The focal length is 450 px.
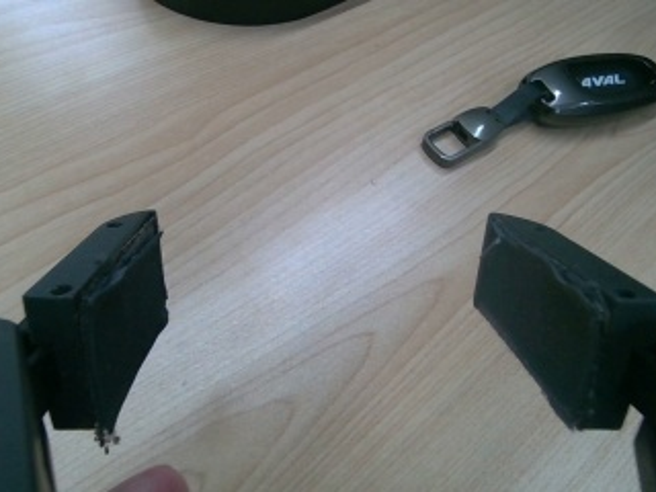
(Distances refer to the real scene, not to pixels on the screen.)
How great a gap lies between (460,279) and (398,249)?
0.03 metres

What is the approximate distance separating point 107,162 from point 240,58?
3.68 inches

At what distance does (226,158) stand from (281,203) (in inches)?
1.38

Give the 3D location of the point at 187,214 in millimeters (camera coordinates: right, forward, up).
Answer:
(-60, 184, 13)

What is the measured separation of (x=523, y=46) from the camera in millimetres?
277

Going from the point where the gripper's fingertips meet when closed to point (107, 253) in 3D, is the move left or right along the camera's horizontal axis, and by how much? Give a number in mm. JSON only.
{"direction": "left", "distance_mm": 38}

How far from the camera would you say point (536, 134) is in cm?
23.9

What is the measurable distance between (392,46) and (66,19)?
0.18 m

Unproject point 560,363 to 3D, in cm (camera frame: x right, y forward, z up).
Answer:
(4.3, 8.5, -2.2)

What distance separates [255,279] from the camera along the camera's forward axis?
0.572ft

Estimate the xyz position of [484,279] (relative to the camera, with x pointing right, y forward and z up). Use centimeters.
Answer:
(3.7, 11.0, -0.8)

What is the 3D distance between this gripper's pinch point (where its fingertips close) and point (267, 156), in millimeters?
107

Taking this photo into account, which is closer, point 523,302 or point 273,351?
point 523,302

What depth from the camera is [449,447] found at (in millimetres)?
155

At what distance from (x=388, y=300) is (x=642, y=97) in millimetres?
184

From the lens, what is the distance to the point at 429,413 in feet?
0.52

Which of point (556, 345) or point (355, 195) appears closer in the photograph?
point (556, 345)

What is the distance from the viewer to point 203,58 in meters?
0.23

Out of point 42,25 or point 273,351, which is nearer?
point 273,351

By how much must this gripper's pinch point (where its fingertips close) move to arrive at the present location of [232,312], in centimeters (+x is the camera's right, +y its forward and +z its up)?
(-3.2, 5.9, -3.0)

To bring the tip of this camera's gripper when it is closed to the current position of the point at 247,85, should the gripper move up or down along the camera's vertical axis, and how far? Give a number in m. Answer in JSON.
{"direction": "up", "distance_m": 0.078}

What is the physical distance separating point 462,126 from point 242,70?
116 millimetres

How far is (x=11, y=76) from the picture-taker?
0.676ft

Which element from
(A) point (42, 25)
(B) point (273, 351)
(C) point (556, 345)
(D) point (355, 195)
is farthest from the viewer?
(A) point (42, 25)

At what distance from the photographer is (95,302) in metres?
0.07

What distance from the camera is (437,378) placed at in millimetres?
167

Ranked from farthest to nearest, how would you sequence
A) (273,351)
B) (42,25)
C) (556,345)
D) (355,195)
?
(42,25), (355,195), (273,351), (556,345)
